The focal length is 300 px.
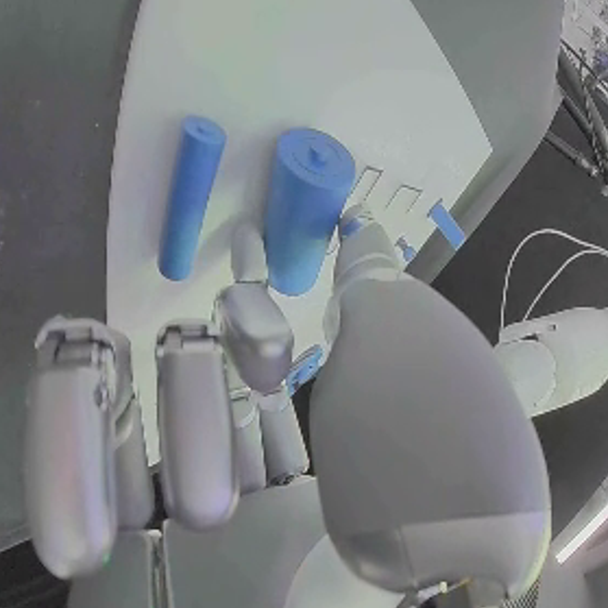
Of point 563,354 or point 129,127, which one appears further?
point 563,354

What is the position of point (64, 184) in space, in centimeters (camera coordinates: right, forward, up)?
(-7.5, 7.2, 3.0)

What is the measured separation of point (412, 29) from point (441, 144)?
115 mm

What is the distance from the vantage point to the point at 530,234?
1.983 ft

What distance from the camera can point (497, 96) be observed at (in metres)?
0.219

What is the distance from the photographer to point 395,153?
0.580ft

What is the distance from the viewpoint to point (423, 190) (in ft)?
0.815

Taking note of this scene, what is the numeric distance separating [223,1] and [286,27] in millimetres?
25

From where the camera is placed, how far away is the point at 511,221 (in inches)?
25.21

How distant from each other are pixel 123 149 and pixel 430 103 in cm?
17.3

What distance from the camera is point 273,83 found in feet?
0.310

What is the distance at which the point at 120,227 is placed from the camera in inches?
3.65

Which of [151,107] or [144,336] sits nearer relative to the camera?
[151,107]

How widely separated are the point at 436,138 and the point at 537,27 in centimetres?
15.5

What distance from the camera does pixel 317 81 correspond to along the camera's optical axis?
105mm

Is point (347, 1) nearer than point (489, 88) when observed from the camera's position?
Yes

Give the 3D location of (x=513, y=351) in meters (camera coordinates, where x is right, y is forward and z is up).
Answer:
(0.287, 0.341, -0.052)
